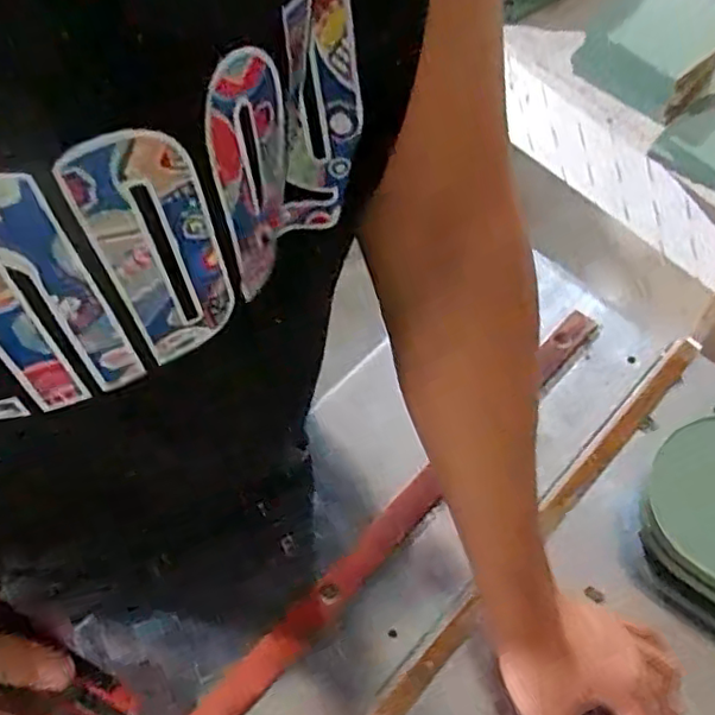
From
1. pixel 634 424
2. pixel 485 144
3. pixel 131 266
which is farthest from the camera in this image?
pixel 634 424

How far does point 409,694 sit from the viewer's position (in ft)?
1.623

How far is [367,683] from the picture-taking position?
67.4cm

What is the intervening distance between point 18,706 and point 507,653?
0.294 meters

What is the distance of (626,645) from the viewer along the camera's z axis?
0.452 meters

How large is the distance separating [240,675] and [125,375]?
34.8 cm

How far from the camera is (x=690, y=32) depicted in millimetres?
1026

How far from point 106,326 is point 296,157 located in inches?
4.01

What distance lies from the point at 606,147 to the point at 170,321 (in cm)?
114.8

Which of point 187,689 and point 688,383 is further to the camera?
point 688,383

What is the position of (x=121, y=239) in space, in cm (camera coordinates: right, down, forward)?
(-7.2, -3.5, 23.9)

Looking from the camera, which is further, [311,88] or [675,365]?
[675,365]

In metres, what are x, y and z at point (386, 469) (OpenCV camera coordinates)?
(0.029, 0.109, 0.651)

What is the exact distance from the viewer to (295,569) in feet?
1.883

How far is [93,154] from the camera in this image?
0.711 ft

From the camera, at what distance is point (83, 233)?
0.230 metres

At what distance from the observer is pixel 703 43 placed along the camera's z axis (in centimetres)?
100.3

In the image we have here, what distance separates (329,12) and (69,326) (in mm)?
141

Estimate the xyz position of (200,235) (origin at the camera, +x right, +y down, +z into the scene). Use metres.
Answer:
(-0.053, -0.039, 0.259)

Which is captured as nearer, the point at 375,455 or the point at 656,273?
the point at 375,455

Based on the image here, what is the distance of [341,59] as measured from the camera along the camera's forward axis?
10.88 inches

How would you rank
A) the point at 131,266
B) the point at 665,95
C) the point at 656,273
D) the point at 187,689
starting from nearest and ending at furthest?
the point at 131,266, the point at 187,689, the point at 665,95, the point at 656,273

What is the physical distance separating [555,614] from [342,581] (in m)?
0.198
